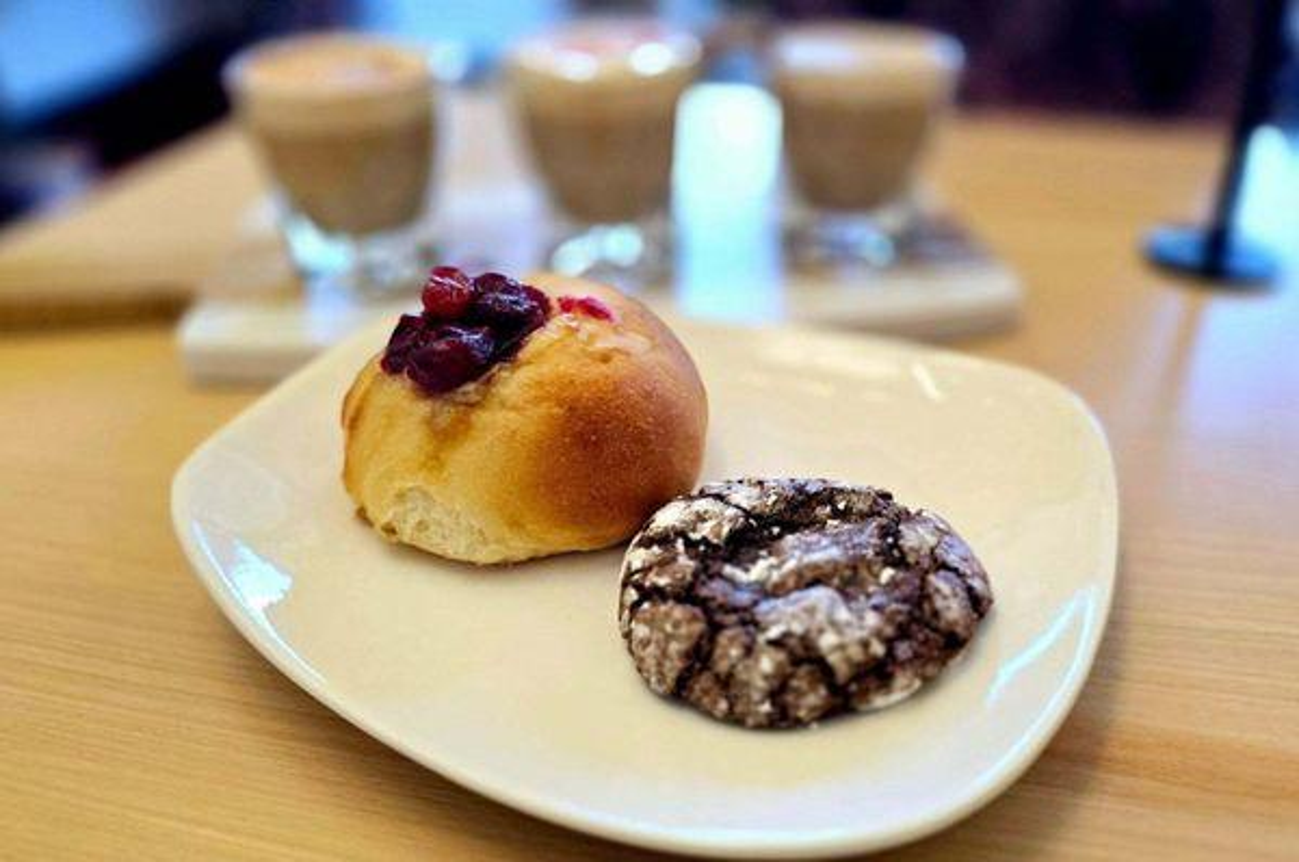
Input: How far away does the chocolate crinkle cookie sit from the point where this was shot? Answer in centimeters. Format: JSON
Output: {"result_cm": 36.5}
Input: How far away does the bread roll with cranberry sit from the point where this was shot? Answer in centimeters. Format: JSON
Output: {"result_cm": 40.4}
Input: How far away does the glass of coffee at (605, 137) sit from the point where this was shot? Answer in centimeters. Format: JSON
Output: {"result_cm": 54.5}
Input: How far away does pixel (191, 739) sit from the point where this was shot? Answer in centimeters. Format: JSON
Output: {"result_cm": 38.1}
